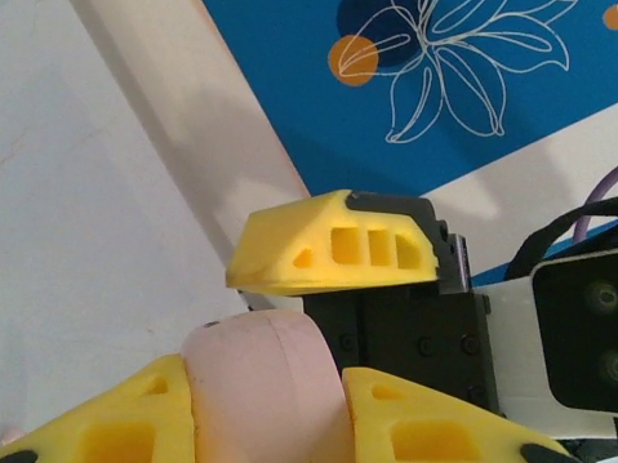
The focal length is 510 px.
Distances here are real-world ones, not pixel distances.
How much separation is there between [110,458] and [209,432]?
0.052ft

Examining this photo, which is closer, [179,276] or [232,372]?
[232,372]

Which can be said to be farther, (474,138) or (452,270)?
(474,138)

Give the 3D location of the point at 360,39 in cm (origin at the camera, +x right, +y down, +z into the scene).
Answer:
(6.2, -23.4, 61.0)

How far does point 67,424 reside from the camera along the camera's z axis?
0.068m

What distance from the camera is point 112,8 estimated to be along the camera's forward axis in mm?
661

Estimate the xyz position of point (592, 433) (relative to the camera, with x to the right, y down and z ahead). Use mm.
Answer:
(80, 57, 153)

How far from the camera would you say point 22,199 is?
414 millimetres

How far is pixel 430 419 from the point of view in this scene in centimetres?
7.4

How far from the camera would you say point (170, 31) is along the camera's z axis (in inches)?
25.78

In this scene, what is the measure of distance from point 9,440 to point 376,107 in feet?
1.664

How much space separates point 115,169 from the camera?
542 millimetres

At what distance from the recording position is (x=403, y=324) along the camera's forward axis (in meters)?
0.181

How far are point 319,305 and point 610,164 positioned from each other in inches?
21.02

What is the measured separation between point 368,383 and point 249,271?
0.167ft

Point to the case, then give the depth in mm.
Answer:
[263,412], 81 mm

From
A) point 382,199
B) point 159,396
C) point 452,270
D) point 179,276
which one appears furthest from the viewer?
point 179,276

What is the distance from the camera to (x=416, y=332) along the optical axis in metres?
0.179
